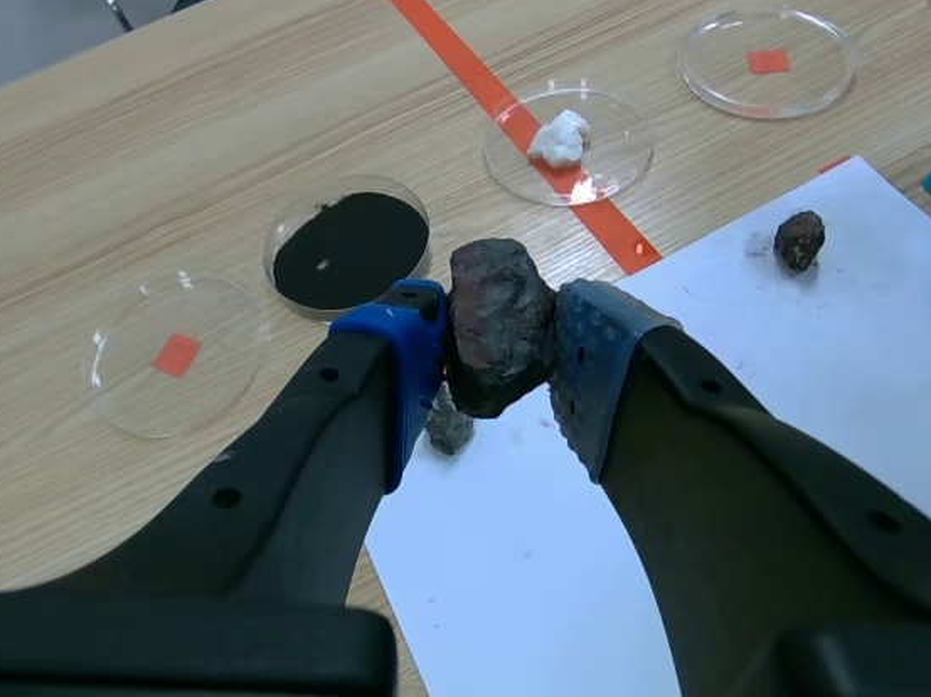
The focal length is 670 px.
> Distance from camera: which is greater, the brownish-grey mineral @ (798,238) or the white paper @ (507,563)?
the brownish-grey mineral
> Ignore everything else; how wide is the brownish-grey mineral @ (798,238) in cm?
2.2 cm
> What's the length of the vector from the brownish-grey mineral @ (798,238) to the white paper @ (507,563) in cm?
18.7 cm
